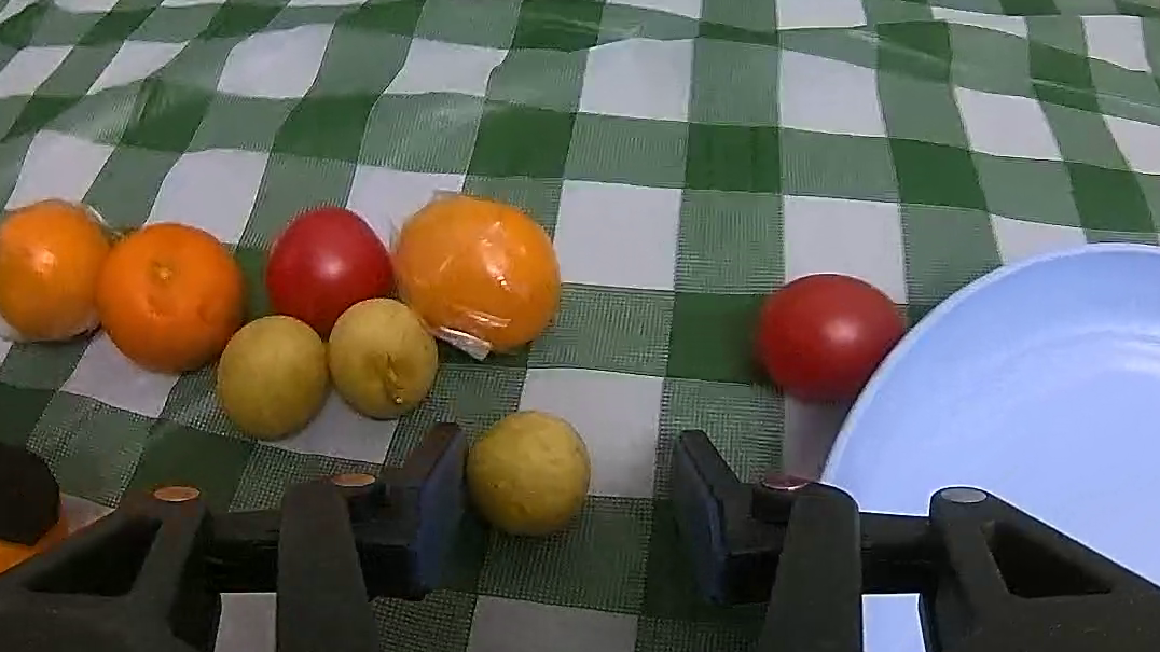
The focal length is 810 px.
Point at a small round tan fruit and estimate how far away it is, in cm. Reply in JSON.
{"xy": [383, 359], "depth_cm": 17.3}
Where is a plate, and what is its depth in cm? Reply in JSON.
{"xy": [1149, 402], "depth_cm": 16.0}
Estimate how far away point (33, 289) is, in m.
0.171
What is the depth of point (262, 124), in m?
0.238
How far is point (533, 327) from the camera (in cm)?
18.3
